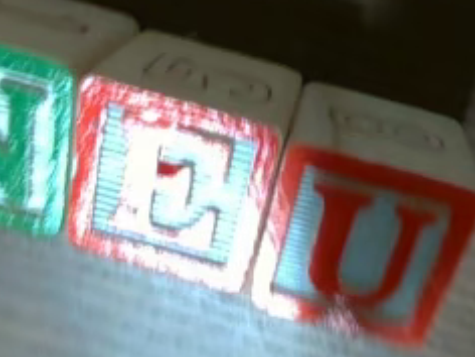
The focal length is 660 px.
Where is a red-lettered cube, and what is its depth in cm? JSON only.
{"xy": [184, 103], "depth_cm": 9.2}
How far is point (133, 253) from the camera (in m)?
0.104
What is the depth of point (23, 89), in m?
0.092
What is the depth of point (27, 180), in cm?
9.9
